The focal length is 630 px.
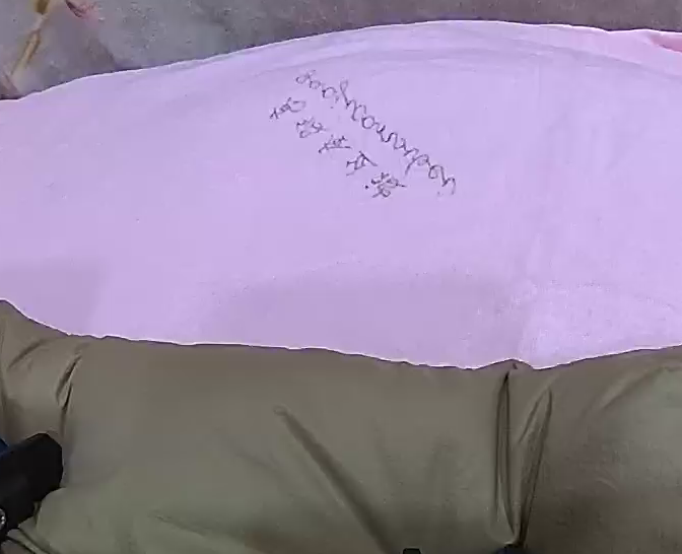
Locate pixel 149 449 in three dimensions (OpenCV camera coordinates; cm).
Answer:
(-4.3, 3.5, 12.9)

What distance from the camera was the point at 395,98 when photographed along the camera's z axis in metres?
0.247

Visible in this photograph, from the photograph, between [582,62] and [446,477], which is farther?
[582,62]

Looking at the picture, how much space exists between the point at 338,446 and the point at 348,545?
0.063 ft

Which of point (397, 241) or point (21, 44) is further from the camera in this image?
point (21, 44)

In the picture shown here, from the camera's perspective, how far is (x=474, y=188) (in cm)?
20.3

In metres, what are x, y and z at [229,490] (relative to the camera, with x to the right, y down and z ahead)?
(-0.023, 0.041, 0.118)

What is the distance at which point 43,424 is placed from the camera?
157 mm

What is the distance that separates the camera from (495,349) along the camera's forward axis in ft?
0.505

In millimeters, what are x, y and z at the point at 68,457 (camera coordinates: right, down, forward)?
(-71, 41, 145)

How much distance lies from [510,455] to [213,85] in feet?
0.863

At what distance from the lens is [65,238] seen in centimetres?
25.4

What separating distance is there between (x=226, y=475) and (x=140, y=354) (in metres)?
0.051

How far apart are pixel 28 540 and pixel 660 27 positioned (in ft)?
1.199

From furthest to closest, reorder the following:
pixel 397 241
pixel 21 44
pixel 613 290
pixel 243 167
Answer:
pixel 21 44
pixel 243 167
pixel 397 241
pixel 613 290

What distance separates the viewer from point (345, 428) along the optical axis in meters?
0.121

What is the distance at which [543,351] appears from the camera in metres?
0.150

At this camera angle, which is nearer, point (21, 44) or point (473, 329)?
point (473, 329)

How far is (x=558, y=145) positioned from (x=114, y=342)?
6.20 inches

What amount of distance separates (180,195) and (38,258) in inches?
2.77

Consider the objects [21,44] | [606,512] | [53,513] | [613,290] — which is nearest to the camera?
[606,512]

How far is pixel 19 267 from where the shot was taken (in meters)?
0.252

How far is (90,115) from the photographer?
0.348 m
